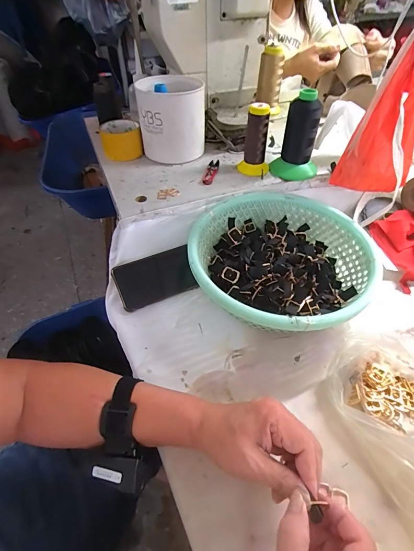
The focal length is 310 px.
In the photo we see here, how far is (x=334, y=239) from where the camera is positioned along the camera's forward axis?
0.510 metres

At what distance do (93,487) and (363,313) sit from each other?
0.478 metres

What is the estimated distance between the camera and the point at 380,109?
453 mm

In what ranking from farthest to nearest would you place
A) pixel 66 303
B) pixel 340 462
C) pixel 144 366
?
pixel 66 303, pixel 144 366, pixel 340 462

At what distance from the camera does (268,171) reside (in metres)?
0.593

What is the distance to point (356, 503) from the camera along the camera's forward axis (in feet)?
1.018

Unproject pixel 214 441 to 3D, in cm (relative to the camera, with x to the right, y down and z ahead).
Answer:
(0.7, 15.9, 29.5)

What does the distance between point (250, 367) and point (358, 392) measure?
0.134 m

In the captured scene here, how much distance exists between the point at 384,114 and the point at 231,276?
328 mm

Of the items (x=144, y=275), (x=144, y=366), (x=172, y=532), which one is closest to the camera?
(x=144, y=366)

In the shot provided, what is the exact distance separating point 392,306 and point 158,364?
371 mm

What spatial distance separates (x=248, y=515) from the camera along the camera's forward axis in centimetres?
30.5

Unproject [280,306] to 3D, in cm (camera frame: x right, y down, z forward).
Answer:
(9.6, 4.0, 40.0)

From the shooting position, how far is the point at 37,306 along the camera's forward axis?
5.331 feet

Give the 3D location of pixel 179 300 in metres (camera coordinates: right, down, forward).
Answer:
(-0.045, 0.040, 0.500)

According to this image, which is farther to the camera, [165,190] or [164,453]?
[165,190]

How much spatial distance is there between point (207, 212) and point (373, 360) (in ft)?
1.051

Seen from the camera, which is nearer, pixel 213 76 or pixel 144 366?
pixel 144 366

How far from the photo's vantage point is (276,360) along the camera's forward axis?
42.5 centimetres

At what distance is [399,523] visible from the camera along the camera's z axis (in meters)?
0.300

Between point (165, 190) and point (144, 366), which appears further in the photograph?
point (165, 190)

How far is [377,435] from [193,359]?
0.756 ft

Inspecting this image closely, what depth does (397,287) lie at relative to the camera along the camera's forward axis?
1.682ft
